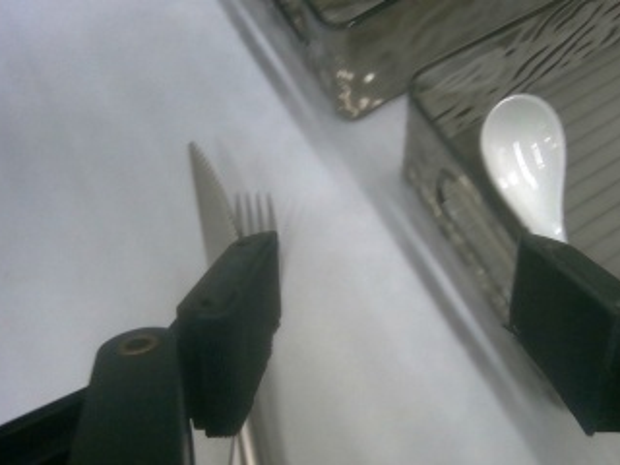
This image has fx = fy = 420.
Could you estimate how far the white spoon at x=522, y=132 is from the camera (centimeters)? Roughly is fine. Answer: Somewhere near 21 cm.
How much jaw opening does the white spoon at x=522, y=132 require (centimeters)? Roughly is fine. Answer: Best guess: 4 cm.
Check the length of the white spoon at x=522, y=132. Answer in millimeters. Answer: Somewhere around 64 mm.
